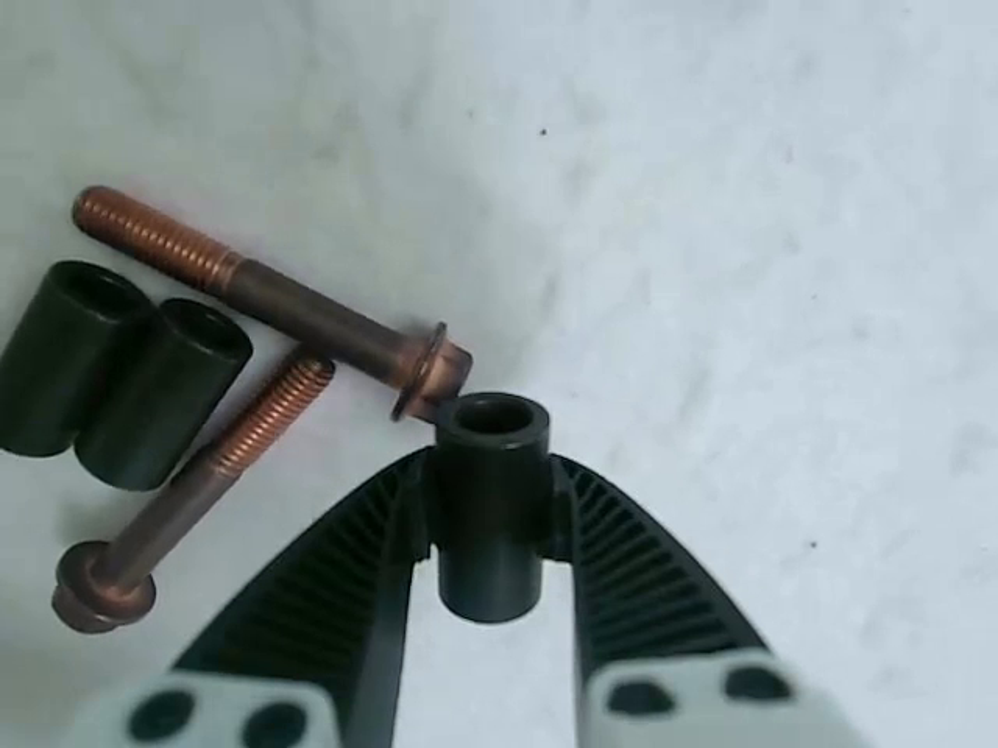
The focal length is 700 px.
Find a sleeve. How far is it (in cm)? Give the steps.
Pixel: (495, 538)
Endpoints: (491, 393), (491, 624)
Size in the image = 624 - 393 = 231 px
Real size ~ 4.1 cm
Depth = focal length * real size / size in the image = 700 * 4.1 / 231 = 12.4 cm
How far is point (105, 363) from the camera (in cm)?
12.3
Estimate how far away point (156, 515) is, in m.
0.14
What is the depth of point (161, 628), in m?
0.16
